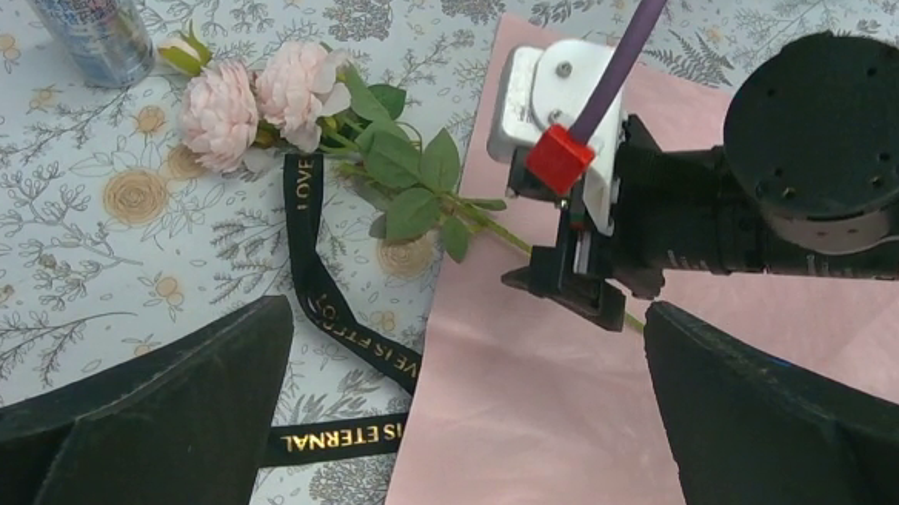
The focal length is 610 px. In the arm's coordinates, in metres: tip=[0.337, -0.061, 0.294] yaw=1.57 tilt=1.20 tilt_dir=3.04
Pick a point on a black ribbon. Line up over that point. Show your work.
Black ribbon: at (368, 434)
Where the gripper would land: (368, 386)
Offset right in the image: about 0.002 m
Offset up in the image: about -0.031 m
Image right, in the arm's axes = (cos(yaw), sin(yaw)) = (cos(1.57), sin(1.57)) = (0.001, 1.000)
Image up, in the arm's axes = (-sin(yaw), cos(yaw)) = (-1.000, 0.001)
Move = offset right * image right + offset up * image up = 0.002 * (0.001, 1.000) + (-0.031) * (-1.000, 0.001) = (0.031, 0.002) m
Goal = tip + move = (0.337, -0.061) + (0.031, 0.002) = (0.368, -0.059) m
Length of the move = sqrt(0.031^2 + 0.002^2) = 0.031 m
Lined up before moving (within 0.02 m)? 0.031 >= 0.02, so no
